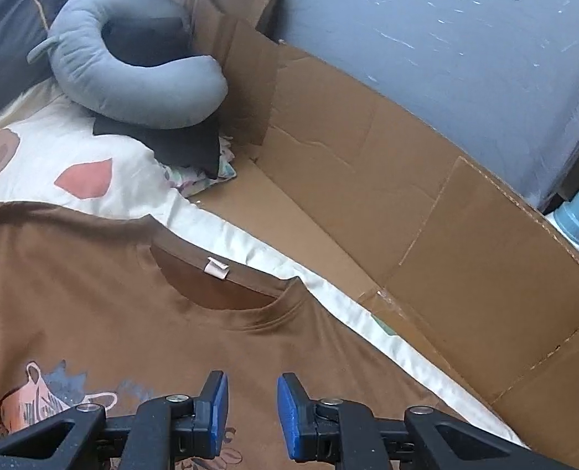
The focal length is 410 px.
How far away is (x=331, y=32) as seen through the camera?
1.621 ft

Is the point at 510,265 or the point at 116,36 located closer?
the point at 510,265

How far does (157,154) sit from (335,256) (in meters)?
0.274

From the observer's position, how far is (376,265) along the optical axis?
0.511m

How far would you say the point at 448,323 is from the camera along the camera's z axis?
1.441 ft

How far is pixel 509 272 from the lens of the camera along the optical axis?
365mm

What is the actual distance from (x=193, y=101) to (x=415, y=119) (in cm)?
29.5

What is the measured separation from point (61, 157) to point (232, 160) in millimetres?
275

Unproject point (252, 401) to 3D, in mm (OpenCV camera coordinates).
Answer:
(-33, 154, 360)

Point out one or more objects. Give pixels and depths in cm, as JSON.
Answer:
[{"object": "cardboard", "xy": [458, 218], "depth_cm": 39.9}, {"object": "bed", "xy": [131, 185], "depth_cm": 48.1}]

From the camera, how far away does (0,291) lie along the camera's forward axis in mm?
357

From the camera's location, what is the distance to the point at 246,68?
58.4 centimetres

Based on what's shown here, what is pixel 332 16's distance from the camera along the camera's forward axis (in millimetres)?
484

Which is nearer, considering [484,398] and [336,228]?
[484,398]

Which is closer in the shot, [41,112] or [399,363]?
[399,363]

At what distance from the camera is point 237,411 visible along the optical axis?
1.147 feet

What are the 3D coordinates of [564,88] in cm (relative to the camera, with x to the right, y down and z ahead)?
(27.7, -15.5, 32.9)

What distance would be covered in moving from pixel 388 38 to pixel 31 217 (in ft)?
1.548
